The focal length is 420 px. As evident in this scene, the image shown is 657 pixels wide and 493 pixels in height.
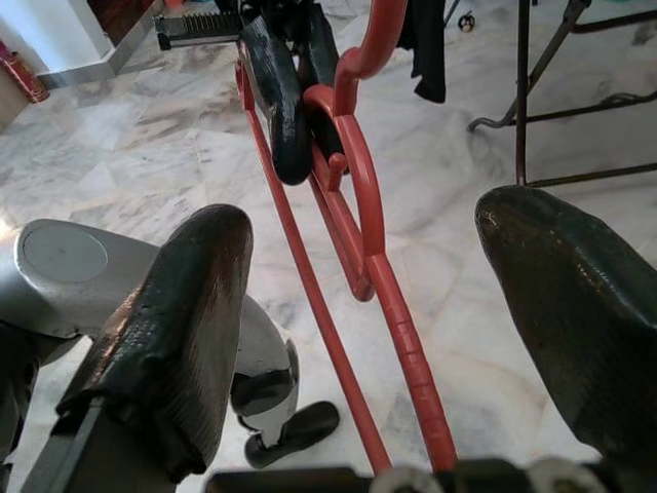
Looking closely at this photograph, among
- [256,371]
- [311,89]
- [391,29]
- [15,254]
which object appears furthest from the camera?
[256,371]

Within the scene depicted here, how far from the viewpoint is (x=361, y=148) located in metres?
0.12

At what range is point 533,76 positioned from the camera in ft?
2.90

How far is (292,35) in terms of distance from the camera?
0.593ft

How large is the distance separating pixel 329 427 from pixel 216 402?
2.591 feet

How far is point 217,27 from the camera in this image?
212 mm

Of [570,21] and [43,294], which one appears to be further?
[570,21]

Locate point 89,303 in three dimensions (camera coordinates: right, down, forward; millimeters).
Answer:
(-177, 46, 303)

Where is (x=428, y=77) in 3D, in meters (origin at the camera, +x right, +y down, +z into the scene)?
(0.187, -0.309, 0.776)

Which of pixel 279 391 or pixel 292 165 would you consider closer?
pixel 292 165

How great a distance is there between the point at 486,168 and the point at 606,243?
3.991 ft

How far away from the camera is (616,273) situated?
0.06 metres

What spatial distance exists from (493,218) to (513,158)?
1238mm

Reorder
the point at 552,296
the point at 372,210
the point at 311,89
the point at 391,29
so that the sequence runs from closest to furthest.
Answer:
1. the point at 552,296
2. the point at 391,29
3. the point at 372,210
4. the point at 311,89

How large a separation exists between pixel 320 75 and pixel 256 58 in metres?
0.03

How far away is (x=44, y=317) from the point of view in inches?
11.62

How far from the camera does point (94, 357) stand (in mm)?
59

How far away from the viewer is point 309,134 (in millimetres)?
154

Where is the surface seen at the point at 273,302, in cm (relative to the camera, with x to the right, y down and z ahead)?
(-13.7, 15.1, 102.0)

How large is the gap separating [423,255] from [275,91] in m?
0.92

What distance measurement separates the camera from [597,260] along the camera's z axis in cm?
6.5

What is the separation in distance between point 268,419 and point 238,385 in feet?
0.37

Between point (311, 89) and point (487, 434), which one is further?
point (487, 434)
